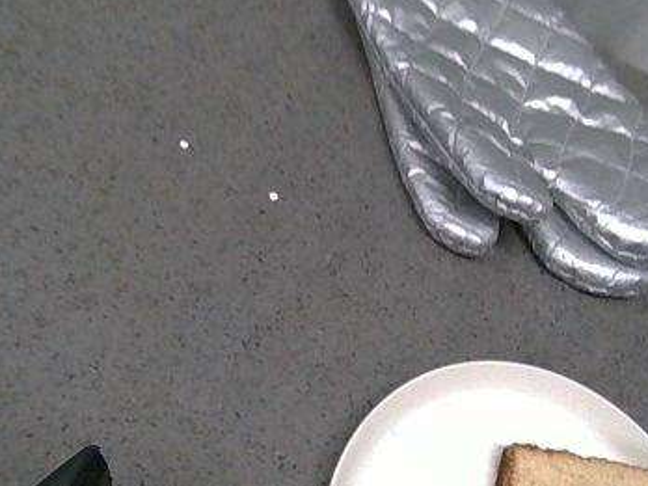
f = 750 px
Please tell me the depth of the point at <123, 380> as seen from the camera. Answer in a sentence. I'd say 314 millimeters.
Distance from camera to the point at <479, 125>: does it exceed 1000 millimeters? Return a boolean. False
Find the depth of the point at <254, 127>. Answer in a sentence. The depth is 432 millimeters.
By how much does the camera's distance to the point at <146, 123> exceed its distance to the point at <123, 283>? Tell me briefly. 66 millimeters more distance.
What's the distance to the point at <274, 244> from the camera position? Tell me briefly. 384 millimeters.
I'd like the distance from the camera to the point at <166, 103>. Tell me briefly. 425 millimeters or so.
What is the Euclidean distance between the point at <123, 283> and the point at <166, 103>? Tell me briefly. Straight line: 125 millimeters.
